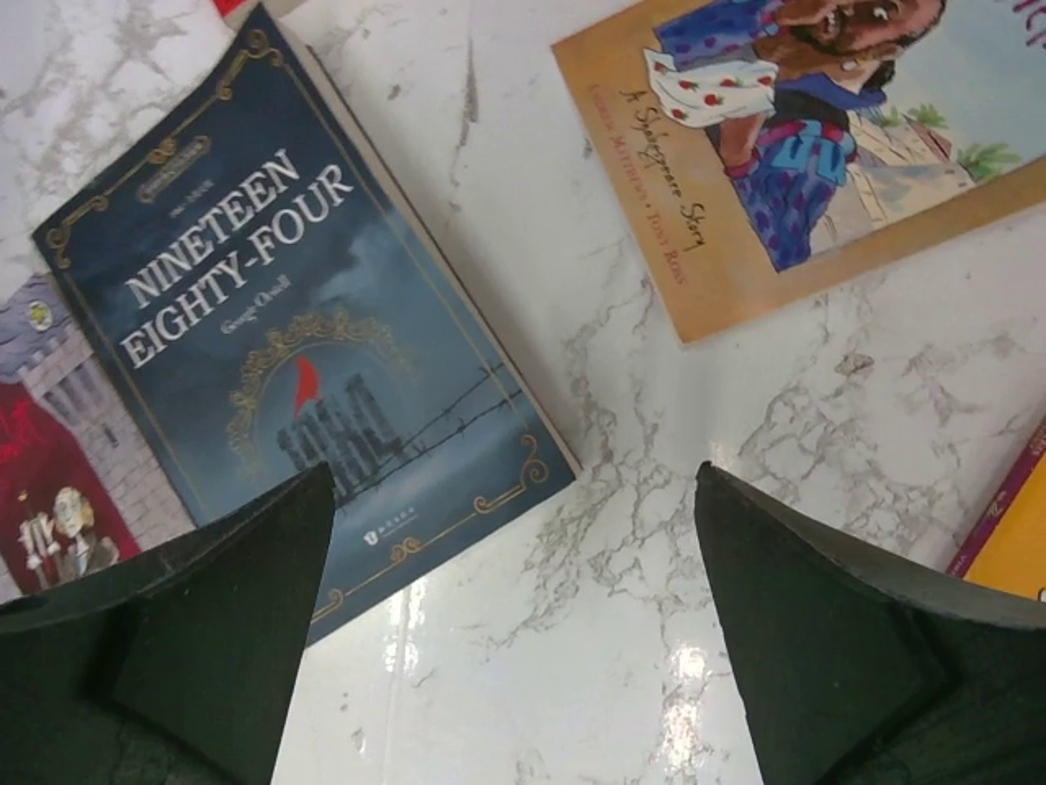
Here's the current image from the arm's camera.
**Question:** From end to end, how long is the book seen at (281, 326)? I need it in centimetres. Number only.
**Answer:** 20.7

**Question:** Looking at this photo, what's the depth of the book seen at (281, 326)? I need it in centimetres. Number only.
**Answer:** 24.7

